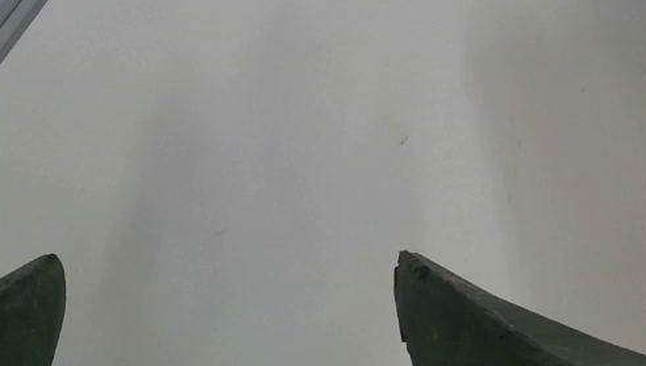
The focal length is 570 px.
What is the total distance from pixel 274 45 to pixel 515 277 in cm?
19.1

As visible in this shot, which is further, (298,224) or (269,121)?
(269,121)

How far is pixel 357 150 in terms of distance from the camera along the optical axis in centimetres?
31.3

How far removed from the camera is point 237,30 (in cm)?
35.7

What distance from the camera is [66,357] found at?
0.727 ft

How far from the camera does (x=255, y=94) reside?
0.327 meters

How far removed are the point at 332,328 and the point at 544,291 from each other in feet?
0.334

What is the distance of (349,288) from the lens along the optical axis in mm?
263

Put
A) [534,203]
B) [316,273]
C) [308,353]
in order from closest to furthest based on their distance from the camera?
[308,353] → [316,273] → [534,203]

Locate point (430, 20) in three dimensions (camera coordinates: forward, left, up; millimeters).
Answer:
(389, -68, 106)

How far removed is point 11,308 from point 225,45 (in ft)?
0.887

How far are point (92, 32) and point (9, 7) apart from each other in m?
0.105

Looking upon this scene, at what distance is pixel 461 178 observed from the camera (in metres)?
0.311

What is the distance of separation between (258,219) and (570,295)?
0.149 metres

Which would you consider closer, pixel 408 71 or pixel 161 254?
pixel 161 254

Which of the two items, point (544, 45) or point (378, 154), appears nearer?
point (378, 154)

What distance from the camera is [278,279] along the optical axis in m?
0.260

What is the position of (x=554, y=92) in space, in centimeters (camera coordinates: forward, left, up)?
(36.2, -13.5, 5.3)

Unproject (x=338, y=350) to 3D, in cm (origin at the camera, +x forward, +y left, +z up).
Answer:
(24.4, -0.6, -7.2)

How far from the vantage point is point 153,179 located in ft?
0.923

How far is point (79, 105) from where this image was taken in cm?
30.3

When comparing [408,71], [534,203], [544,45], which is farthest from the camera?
[544,45]

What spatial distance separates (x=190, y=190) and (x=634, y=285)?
217mm
